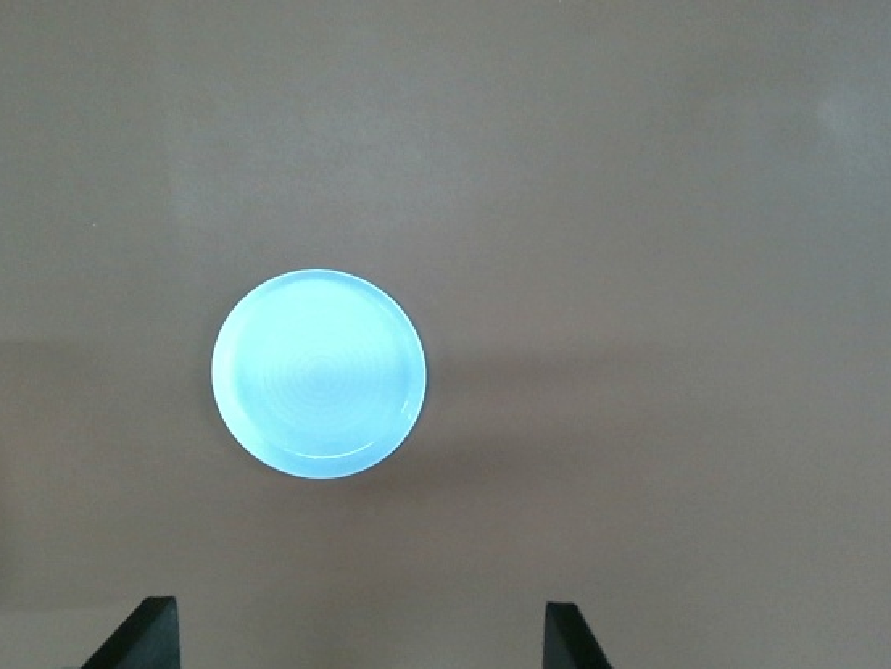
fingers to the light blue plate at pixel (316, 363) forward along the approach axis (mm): 393
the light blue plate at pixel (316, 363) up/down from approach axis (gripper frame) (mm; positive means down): -37
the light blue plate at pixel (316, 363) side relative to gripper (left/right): left
